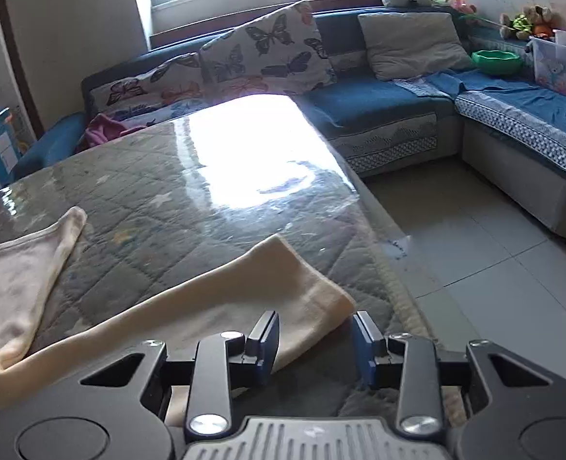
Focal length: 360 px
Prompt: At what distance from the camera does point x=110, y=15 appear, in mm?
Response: 1586 mm.

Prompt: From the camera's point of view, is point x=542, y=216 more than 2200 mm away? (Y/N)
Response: N.

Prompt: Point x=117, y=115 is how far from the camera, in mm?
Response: 1566 mm.

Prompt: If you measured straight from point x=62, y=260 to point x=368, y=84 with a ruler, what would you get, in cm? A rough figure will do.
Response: 171 cm.

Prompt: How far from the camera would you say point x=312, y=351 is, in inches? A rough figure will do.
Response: 7 in.

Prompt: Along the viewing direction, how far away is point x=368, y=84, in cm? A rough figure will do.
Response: 168 cm.

